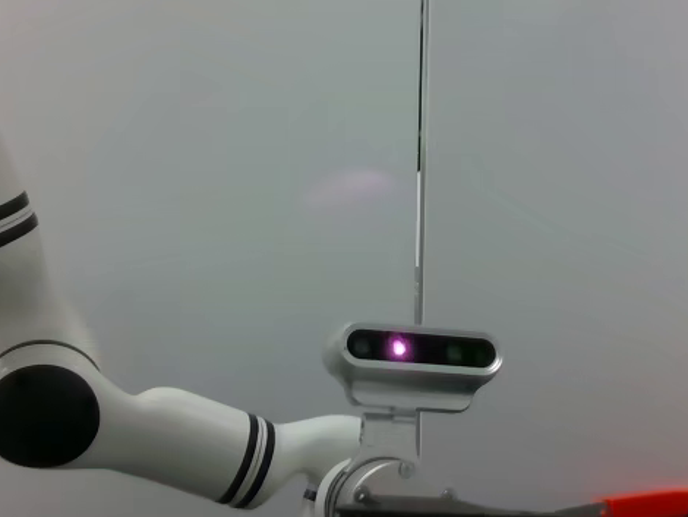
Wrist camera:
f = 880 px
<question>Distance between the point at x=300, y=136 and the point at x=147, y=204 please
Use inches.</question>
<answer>5.6 inches</answer>
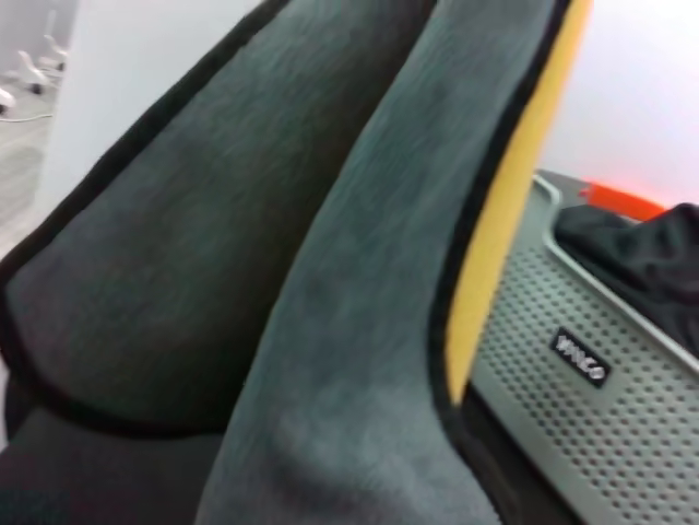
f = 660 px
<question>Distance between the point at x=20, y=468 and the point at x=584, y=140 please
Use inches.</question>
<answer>22.3 inches</answer>
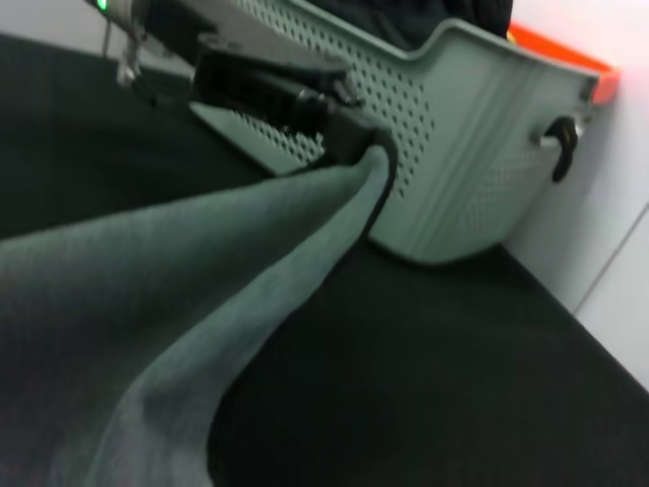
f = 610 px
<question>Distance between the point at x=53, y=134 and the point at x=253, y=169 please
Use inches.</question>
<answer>6.6 inches</answer>
